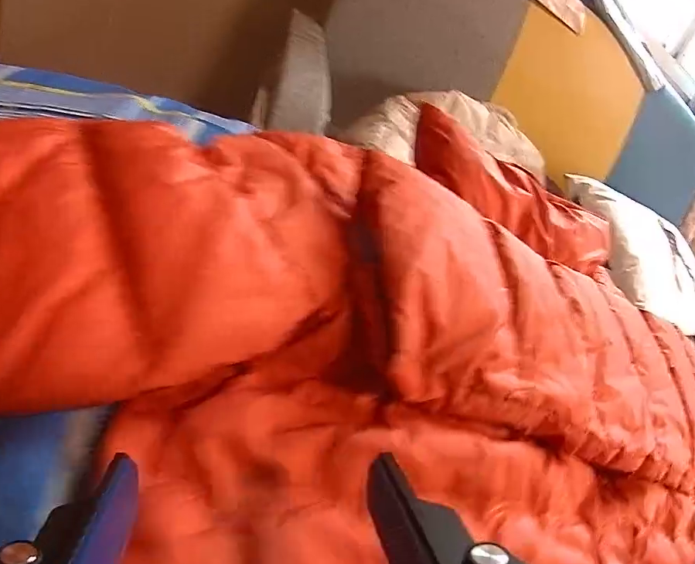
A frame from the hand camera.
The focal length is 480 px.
**Question:** does the camera sit more than 10 cm from the spot at pixel <424, 245>
**Answer:** yes

**Question:** Distance from camera: which is greater, the spot at pixel <131, 170> or the spot at pixel <604, 427>? Answer in a sentence.
**Answer:** The more distant is the spot at pixel <604, 427>.

**Question:** i need the depth for the spot at pixel <655, 398>
Answer in a sentence.
**Answer:** The spot at pixel <655, 398> sits about 26.9 cm away.

**Question:** distance camera the spot at pixel <502, 12>
Answer in a sentence.
**Answer:** The spot at pixel <502, 12> sits about 84.6 cm away.

**Question:** Guess how far the spot at pixel <160, 40> is from the lens. Tell me briefly.
**Answer:** Roughly 111.6 cm from the viewpoint.

**Question:** Distance of the spot at pixel <287, 421> from the lens? Tell me briefly.
**Answer:** Somewhere near 16.0 cm.

**Question:** What's the spatial distance between the spot at pixel <604, 427> and the spot at pixel <160, 40>? Tell me briefly.
**Answer:** Roughly 131.3 cm in a straight line.

